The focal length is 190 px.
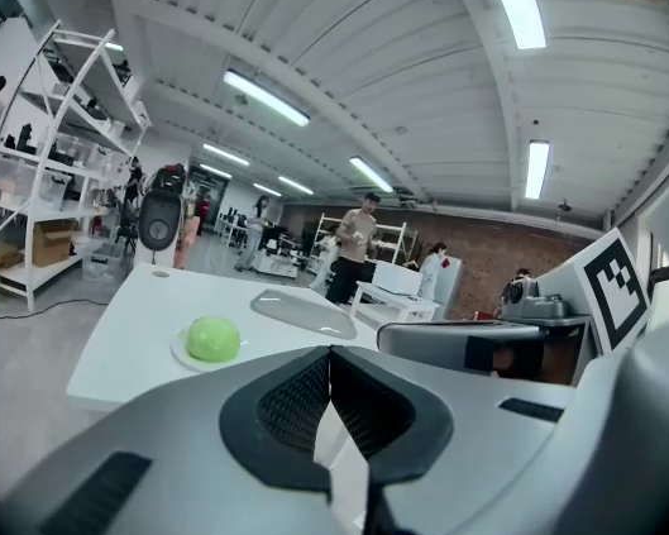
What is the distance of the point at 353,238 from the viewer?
7.585 ft

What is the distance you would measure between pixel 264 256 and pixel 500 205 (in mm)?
5155

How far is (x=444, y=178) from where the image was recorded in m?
3.19

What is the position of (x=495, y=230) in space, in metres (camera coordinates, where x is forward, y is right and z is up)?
(3.131, 3.206, 0.668)

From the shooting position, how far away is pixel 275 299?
29.00 inches

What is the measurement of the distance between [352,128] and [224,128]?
3.15 meters

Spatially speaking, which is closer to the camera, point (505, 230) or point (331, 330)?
point (331, 330)

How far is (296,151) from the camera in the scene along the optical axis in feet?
12.69

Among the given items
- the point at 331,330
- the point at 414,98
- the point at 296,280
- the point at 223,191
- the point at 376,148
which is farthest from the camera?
the point at 223,191

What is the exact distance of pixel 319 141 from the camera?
3.27 meters

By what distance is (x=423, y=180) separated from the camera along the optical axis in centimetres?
355.5

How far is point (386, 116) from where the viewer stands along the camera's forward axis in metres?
2.13

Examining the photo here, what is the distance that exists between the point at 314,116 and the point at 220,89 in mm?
1686

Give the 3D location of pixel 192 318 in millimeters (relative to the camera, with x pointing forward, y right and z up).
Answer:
(407, -350, -133)

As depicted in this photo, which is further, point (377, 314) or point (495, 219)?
point (495, 219)

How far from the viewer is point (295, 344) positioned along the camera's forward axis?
485 millimetres

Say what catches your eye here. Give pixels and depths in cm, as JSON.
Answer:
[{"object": "dish", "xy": [302, 314], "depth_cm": 69.4}, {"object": "vegetable", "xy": [214, 338], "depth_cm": 29.9}]

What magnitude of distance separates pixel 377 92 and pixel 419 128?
0.79 metres
